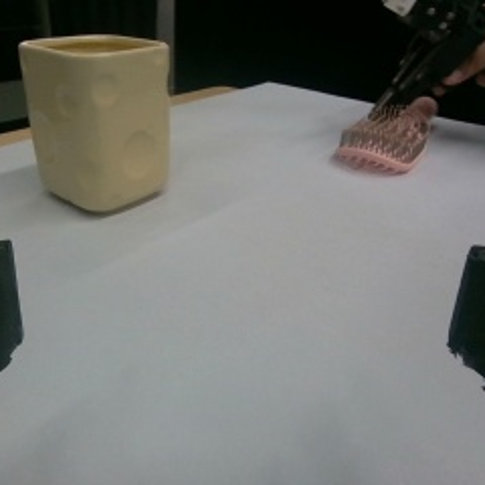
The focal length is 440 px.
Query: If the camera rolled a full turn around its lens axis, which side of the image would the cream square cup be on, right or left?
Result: Left
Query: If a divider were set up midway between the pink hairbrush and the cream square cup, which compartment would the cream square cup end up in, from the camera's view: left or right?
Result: Left
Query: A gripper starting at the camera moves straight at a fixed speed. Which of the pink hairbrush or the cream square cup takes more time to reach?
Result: The pink hairbrush
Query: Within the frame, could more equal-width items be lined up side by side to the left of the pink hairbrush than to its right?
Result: Yes
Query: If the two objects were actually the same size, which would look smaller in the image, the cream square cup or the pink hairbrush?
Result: The pink hairbrush
